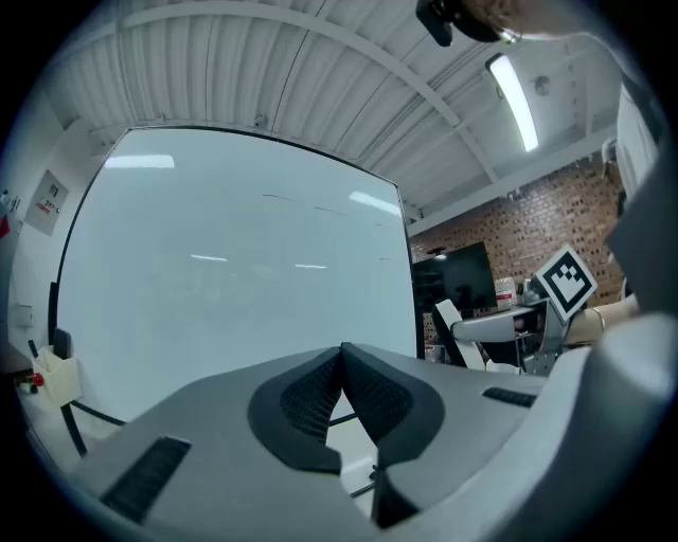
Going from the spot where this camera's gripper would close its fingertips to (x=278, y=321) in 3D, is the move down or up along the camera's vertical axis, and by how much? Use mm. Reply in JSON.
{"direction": "down", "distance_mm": 56}

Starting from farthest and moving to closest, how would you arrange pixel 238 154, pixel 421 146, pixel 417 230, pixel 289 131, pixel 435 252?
pixel 417 230
pixel 435 252
pixel 421 146
pixel 289 131
pixel 238 154

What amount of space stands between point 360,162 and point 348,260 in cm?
183.3

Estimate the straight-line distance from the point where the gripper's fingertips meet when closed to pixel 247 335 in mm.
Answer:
278

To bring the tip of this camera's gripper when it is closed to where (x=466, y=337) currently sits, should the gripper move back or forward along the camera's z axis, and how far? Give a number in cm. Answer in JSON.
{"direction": "forward", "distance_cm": 4.2}

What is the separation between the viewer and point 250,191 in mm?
353

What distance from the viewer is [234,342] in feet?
0.895

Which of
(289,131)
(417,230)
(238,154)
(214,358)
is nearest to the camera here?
(214,358)

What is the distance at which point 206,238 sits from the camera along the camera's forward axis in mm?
284

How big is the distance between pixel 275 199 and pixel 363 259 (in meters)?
0.300

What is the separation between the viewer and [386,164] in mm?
1746

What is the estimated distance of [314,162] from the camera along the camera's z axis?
0.474m

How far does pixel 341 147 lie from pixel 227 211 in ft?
5.656

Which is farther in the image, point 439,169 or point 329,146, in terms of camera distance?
point 439,169

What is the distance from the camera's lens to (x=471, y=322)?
152 mm

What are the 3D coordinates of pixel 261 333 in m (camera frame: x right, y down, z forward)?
(-0.165, 0.132, 0.302)

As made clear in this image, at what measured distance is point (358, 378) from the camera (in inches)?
3.30

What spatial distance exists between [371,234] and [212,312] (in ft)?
1.584

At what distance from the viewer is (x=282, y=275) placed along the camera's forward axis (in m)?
0.351

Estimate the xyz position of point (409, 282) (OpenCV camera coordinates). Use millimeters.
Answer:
(252, 41, 556)

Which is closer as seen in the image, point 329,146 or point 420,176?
point 329,146

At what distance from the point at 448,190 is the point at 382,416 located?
119.35 inches

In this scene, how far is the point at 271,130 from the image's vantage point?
47.38 inches

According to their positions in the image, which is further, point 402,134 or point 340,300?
point 402,134

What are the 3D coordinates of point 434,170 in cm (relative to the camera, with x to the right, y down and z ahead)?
(128.5, -136.5, 178.1)

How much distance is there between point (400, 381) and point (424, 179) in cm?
262.3

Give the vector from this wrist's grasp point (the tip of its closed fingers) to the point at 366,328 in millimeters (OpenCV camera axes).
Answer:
(63, 107, 316)
